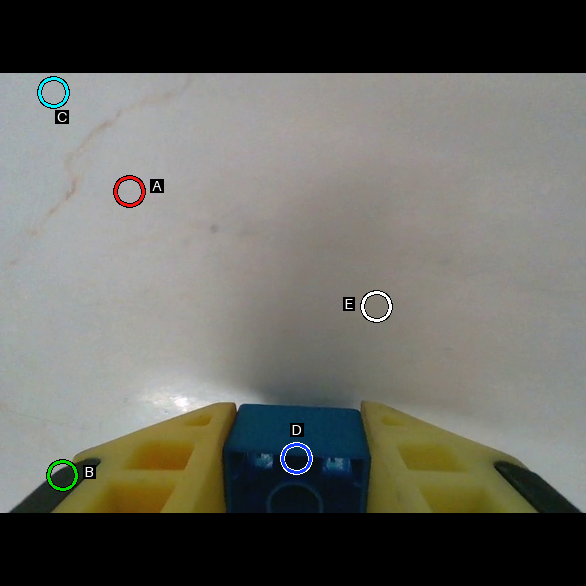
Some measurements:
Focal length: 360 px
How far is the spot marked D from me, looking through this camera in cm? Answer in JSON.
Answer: {"result_cm": 7.7}
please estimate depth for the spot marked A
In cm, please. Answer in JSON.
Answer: {"result_cm": 10.2}
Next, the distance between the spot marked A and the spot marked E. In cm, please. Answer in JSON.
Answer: {"result_cm": 7.8}
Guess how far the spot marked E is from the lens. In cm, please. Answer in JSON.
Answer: {"result_cm": 10.1}
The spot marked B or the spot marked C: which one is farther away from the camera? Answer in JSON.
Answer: {"result": "spot marked C"}
